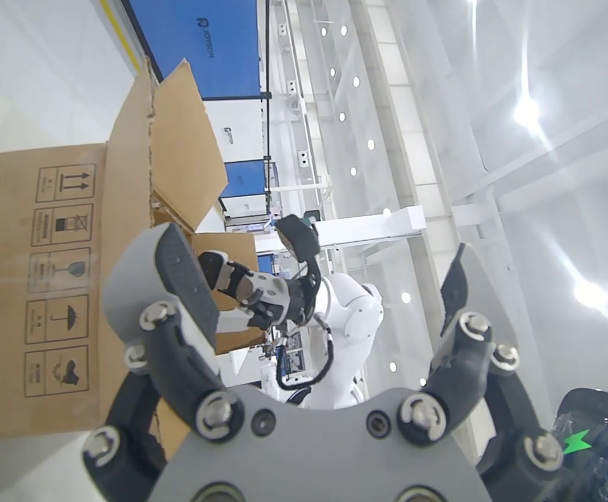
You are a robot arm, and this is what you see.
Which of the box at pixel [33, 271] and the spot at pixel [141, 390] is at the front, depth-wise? the spot at pixel [141, 390]
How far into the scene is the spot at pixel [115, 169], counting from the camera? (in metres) roughly 0.222 metres
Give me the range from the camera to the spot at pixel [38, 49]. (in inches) roughly 46.4 inches
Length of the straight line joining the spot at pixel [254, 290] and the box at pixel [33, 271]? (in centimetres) roughly 20.3 centimetres
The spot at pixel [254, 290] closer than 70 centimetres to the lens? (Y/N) Y
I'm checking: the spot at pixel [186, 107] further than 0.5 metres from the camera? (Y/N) N
